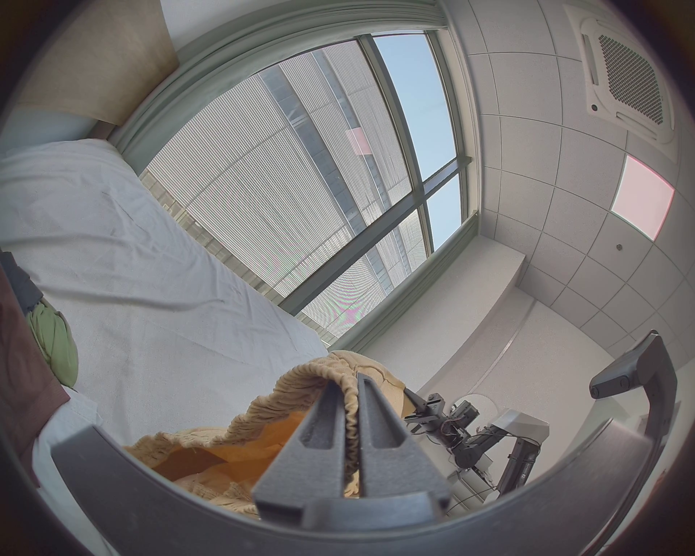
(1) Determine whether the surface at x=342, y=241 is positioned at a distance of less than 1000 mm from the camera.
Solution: Nope.
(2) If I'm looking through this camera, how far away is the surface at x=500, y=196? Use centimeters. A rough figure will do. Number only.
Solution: 171
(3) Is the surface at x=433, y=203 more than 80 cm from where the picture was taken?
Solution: Yep.
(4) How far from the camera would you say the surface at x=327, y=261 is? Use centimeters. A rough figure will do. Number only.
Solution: 158
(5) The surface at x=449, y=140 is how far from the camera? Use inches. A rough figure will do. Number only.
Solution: 64
